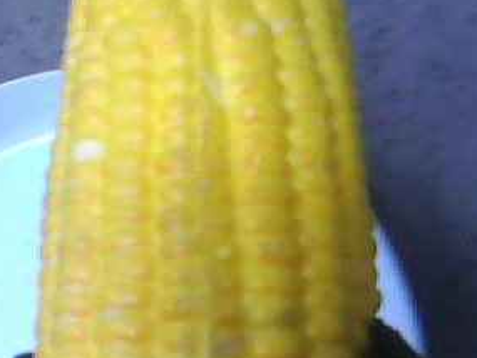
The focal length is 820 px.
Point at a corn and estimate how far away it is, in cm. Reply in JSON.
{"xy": [210, 298], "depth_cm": 8.9}
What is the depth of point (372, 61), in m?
0.27
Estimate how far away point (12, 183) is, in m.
0.27
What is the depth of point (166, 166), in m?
0.10
